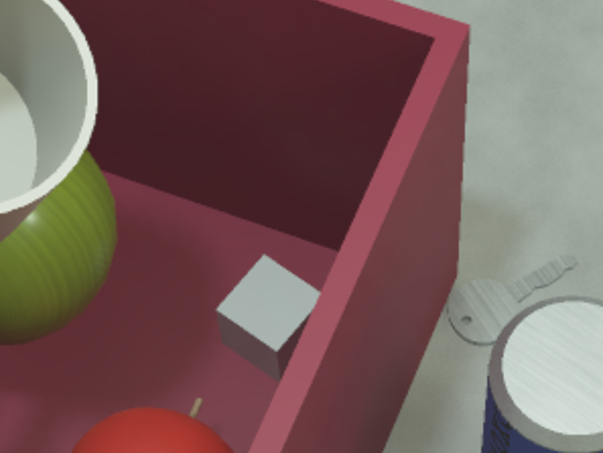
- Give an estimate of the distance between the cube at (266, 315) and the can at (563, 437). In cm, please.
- I'd say 16.8 centimetres.
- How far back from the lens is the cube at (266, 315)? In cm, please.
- It's 77.6 centimetres away.
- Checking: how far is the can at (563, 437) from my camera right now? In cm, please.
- Maybe 63.8 centimetres.
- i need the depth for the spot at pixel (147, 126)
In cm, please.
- Maybe 79.4 centimetres.
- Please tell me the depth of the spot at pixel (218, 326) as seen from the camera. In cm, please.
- Depth: 80.6 centimetres.
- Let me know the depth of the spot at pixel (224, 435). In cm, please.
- Somewhere near 78.4 centimetres.
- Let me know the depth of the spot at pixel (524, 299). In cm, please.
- I'd estimate 80.9 centimetres.
